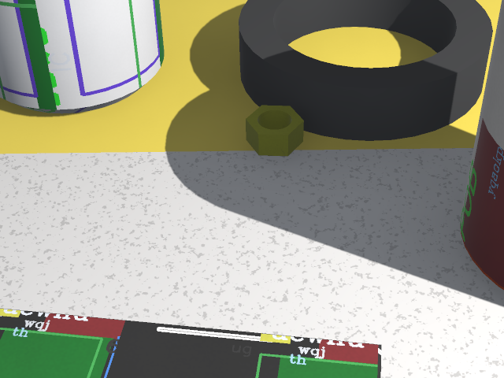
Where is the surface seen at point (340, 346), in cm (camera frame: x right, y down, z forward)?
(2.0, 3.5, 18.8)

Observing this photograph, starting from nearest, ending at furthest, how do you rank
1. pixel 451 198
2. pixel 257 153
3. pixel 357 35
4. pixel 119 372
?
pixel 119 372 < pixel 451 198 < pixel 257 153 < pixel 357 35

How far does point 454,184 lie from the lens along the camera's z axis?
0.303 m

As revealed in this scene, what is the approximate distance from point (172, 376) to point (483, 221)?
118mm

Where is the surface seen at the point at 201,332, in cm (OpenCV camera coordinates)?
(-1.2, 3.3, 19.2)

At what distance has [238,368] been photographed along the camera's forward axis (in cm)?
18.4

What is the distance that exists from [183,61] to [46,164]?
87mm

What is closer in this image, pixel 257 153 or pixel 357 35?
pixel 257 153

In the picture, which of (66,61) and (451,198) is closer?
(451,198)

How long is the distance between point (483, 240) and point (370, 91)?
0.259 ft

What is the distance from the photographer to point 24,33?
31.3 cm

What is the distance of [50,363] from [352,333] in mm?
99

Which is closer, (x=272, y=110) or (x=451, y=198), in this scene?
(x=451, y=198)

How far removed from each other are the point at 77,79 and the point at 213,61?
0.230 feet

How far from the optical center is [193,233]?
28.5cm

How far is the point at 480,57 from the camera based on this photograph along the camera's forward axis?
1.067 feet

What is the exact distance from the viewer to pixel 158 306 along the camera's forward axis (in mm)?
259

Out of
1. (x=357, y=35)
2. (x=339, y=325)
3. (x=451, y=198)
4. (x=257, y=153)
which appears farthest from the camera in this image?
(x=357, y=35)

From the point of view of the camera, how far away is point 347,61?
1.215 feet

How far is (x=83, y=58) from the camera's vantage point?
12.65 inches

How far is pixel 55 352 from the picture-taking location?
0.188 m

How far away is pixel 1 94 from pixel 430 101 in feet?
0.560

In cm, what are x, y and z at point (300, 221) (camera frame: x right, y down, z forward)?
(1.7, 1.1, 28.9)
